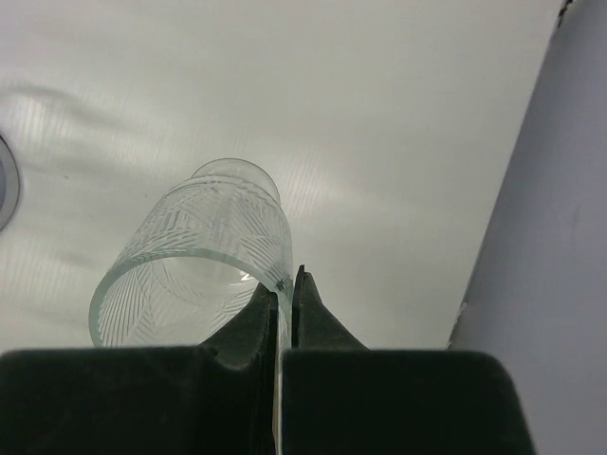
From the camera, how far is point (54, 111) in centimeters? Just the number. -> 34.8
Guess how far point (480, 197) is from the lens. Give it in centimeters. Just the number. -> 41.2
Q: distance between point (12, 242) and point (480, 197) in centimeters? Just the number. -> 48.3
